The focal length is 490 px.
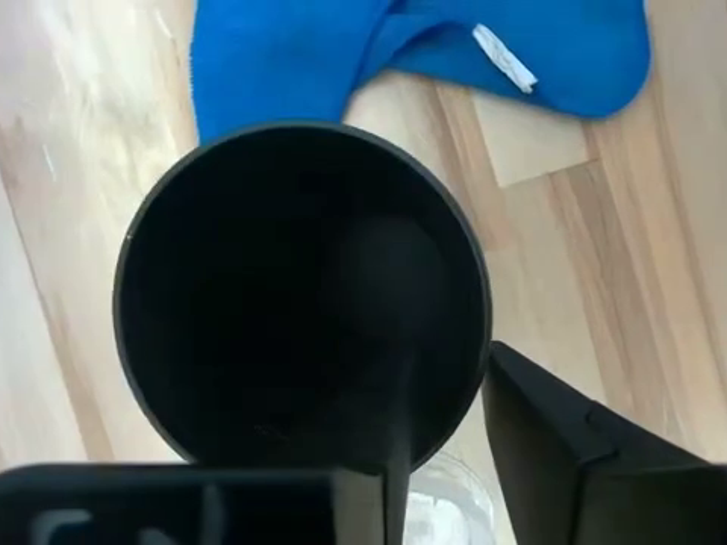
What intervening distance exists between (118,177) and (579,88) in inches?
8.53

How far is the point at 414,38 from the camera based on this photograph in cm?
21.2

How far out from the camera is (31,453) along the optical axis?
0.873 ft

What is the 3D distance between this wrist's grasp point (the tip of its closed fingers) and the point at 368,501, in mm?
57

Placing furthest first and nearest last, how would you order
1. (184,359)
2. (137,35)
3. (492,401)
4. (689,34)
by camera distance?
(137,35)
(689,34)
(184,359)
(492,401)

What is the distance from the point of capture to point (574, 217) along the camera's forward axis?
0.208 metres

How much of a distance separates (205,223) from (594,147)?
167 millimetres

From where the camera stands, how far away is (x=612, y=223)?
0.673 feet

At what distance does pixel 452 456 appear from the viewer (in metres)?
0.223

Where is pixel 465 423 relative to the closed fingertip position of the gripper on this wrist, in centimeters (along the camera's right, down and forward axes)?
(2.6, 5.0, 11.4)

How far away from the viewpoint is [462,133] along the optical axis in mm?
217

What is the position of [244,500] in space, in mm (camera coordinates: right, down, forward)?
(-9, 17, 37)

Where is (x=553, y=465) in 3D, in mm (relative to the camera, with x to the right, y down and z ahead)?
(28, 28, 69)

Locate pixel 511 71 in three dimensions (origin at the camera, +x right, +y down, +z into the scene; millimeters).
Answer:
(61, -83, 200)

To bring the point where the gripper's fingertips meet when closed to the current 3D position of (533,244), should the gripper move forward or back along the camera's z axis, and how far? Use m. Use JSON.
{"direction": "forward", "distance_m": 0.105}

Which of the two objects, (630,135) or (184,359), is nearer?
(184,359)

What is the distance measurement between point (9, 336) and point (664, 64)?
0.336m

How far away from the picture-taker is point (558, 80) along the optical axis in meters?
0.201

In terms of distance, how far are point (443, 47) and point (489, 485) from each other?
7.70 inches

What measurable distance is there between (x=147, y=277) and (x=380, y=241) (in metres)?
0.082

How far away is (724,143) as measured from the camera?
0.195 m

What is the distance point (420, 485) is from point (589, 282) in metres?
0.121

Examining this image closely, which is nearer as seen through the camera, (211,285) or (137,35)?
(211,285)

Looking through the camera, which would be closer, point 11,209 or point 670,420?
point 670,420

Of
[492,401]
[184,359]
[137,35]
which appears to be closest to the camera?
[492,401]

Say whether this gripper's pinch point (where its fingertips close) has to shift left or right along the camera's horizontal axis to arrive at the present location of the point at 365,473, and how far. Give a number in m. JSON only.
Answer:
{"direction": "left", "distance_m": 0.021}

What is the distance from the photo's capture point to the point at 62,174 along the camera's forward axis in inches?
10.10
